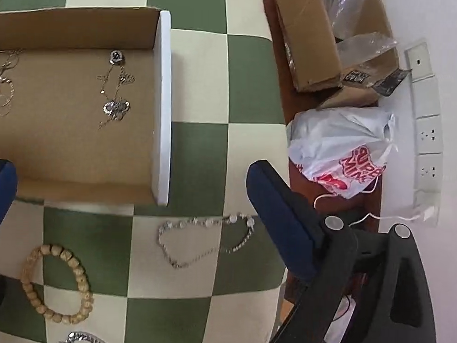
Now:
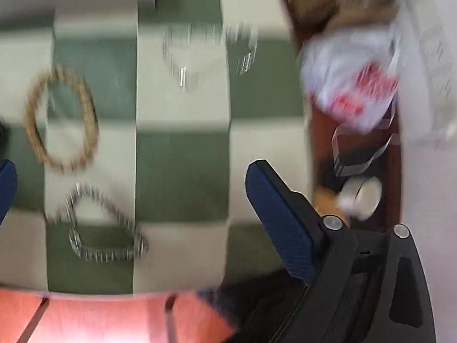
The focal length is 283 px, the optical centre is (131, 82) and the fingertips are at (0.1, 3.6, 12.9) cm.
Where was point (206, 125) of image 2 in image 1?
[191, 296]
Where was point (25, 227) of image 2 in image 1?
out of view
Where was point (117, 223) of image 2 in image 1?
out of view
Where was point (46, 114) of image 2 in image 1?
[43, 277]
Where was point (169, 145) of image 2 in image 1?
[156, 310]
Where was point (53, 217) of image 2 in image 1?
out of view
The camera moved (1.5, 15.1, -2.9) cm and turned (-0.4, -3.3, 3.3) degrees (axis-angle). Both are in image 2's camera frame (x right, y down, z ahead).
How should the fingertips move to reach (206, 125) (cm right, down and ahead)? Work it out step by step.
In image 1: (191, 296)
Lens distortion: too large to triangulate
Depth by eye ≈ 22.1 cm
Right of the camera ≈ 6.1 cm
Down from the camera ≈ 3.5 cm
From the fingertips = (right, down, depth) − fingertips = (6.1, 3.5, 22.1) − (0.1, 3.6, 12.9) = (6.0, -0.1, 9.2) cm
Would the fingertips close on that exact spot? no
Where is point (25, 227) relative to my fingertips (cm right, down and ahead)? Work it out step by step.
In image 1: out of view, so can't triangulate
Depth by eye ≈ 21.5 cm
Right of the camera ≈ -9.4 cm
Down from the camera ≈ 12.9 cm
From the fingertips = (right, down, depth) − fingertips = (-9.4, 12.9, 21.5) − (0.1, 3.6, 12.9) = (-9.5, 9.3, 8.6) cm
Would the fingertips close on that exact spot? no
